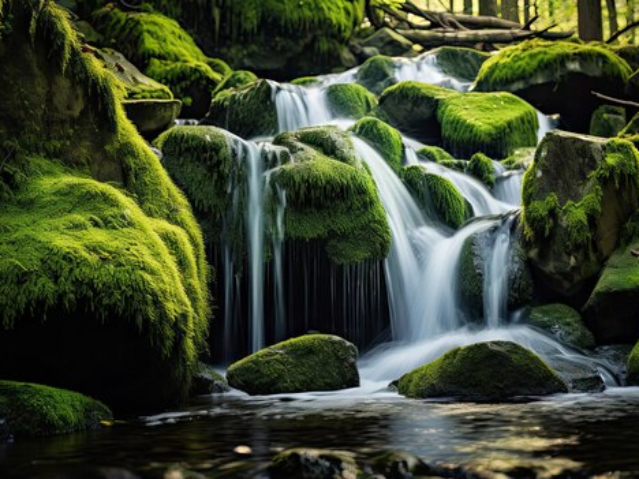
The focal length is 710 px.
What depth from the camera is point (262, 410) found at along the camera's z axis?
19.4 feet

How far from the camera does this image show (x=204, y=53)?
18.0 m

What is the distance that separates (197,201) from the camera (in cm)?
906

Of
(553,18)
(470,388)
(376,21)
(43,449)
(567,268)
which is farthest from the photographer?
(553,18)

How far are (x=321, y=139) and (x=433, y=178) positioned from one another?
2.12 metres

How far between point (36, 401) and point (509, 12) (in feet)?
80.0

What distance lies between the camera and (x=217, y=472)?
363 centimetres

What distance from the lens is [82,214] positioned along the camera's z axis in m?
5.78

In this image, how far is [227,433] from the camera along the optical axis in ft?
15.7

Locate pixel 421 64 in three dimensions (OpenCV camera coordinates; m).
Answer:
(2.74, -4.71, 18.90)

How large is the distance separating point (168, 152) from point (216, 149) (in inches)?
23.9

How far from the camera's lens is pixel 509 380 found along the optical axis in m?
6.40

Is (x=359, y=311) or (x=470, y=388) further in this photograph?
(x=359, y=311)

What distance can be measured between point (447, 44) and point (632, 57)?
7.13 m

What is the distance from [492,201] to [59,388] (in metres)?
8.46

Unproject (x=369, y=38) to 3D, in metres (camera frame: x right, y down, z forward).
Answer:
(1.48, -5.97, 20.94)

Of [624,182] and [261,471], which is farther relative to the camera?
[624,182]

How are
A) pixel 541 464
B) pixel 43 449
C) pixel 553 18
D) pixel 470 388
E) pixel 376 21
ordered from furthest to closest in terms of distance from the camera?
pixel 553 18, pixel 376 21, pixel 470 388, pixel 43 449, pixel 541 464

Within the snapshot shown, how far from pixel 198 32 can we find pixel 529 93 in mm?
8509

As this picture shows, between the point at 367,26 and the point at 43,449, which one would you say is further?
the point at 367,26

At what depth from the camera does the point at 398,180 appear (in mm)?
11358

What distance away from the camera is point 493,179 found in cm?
1243

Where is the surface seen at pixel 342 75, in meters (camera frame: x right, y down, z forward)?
(0.58, -4.19, 18.04)
